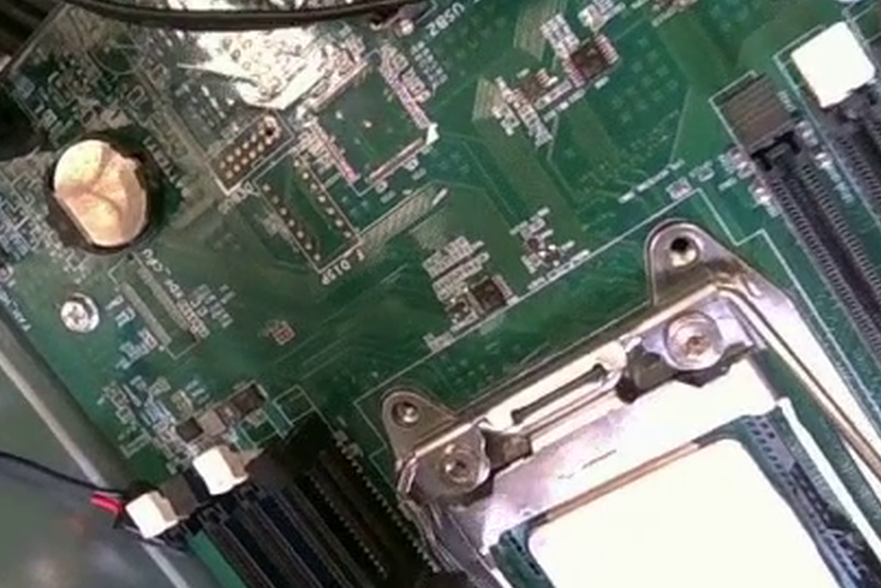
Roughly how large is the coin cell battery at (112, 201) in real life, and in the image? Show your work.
Actual size: about 2.1 cm
Endpoints: (70, 145), (138, 236)
Size in the image = sqrt((138 - 70)^2 + (236 - 145)^2) = 114 px
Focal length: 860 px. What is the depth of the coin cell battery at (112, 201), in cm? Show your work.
Depth = focal length * actual size / size in the image = 860 * 2.1 / 114 = 15.8 cm
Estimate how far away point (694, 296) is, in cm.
13.5
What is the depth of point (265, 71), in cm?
14.8
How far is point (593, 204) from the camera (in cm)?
14.0
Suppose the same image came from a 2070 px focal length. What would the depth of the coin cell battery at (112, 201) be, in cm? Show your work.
Depth = focal length * actual size / size in the image = 2070 * 2.1 / 114 = 38.1 cm
